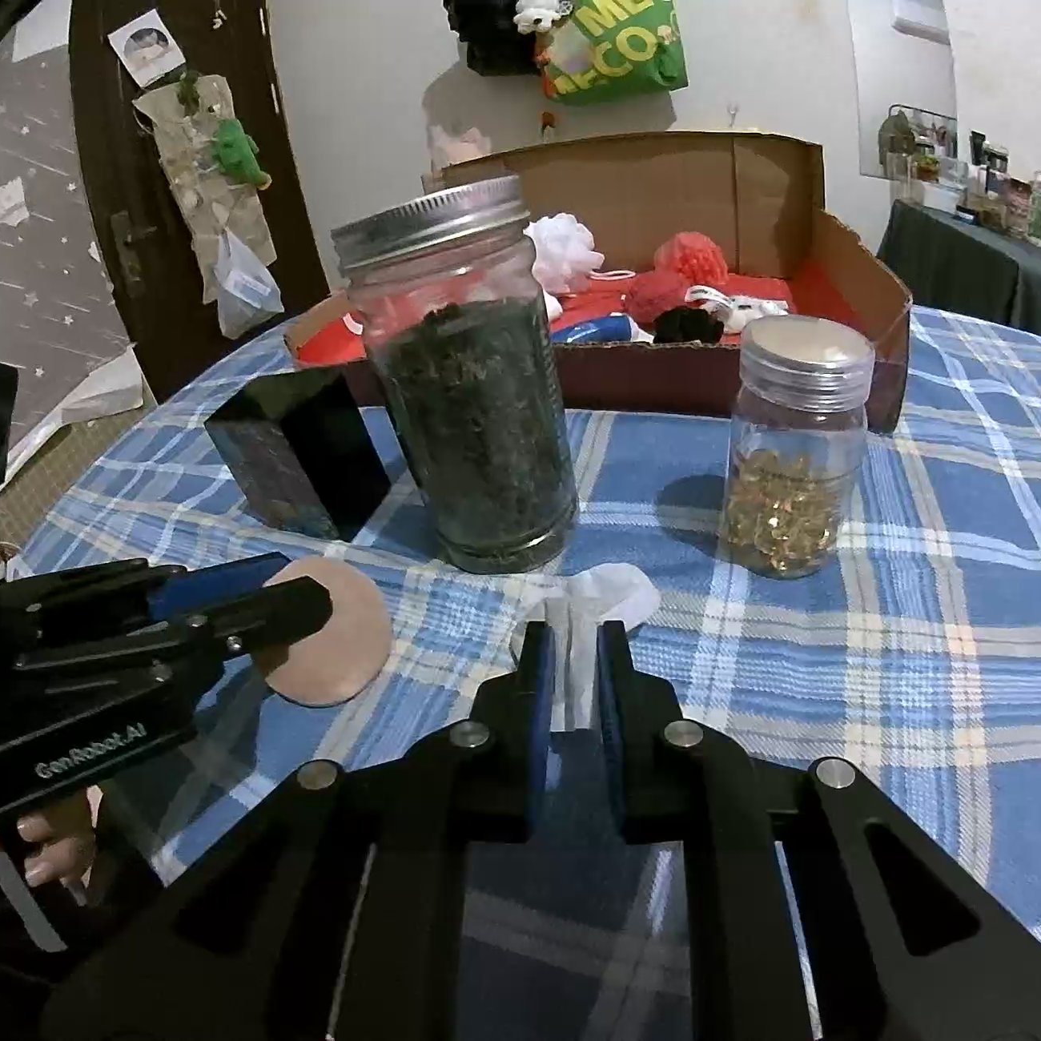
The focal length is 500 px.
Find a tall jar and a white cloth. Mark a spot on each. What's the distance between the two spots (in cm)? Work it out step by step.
Tall jar: at (444, 291), depth ≈ 11.2 cm
White cloth: at (599, 594), depth ≈ 14.9 cm
Offset in the image plane ≈ 9.0 cm
Depth offset = 14.9 - 11.2 = 3.7 cm
Total distance = √(offset in the image plane² + depth offset²) = √(9.0² + 3.7²) = 9.7 cm
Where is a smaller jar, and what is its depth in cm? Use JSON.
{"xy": [799, 432], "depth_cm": 12.5}
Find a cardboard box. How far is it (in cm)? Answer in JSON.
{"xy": [745, 189], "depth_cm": 34.6}
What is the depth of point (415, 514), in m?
0.210
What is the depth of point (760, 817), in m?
0.056
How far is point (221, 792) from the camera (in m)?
0.114
